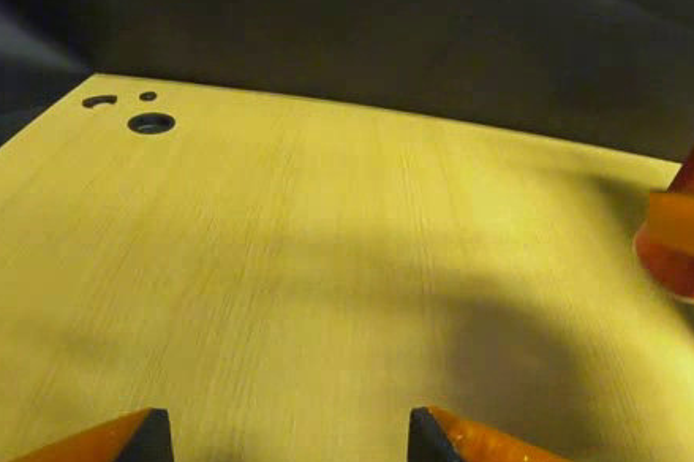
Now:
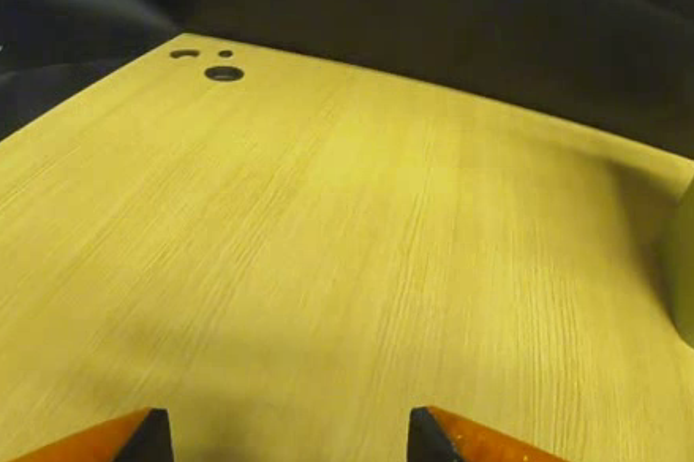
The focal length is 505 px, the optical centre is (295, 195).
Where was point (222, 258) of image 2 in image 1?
[226, 394]
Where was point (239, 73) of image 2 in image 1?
[168, 120]
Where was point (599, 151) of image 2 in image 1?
[582, 166]
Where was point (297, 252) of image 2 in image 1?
[318, 368]
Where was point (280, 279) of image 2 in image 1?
[309, 410]
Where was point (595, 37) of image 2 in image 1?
[575, 46]
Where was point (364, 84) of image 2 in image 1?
[318, 118]
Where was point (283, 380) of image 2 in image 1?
out of view
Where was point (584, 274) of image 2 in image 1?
[620, 322]
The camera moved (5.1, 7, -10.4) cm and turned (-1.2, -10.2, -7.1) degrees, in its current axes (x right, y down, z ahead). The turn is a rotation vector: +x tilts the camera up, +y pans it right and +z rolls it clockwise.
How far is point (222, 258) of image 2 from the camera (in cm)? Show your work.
Match in image 1: (226, 394)
Lens distortion: too large to triangulate
Estimated depth ≈ 39.0 cm
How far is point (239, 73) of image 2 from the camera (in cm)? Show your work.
Match in image 1: (168, 120)
Lens distortion: too large to triangulate
Estimated depth ≈ 68.2 cm
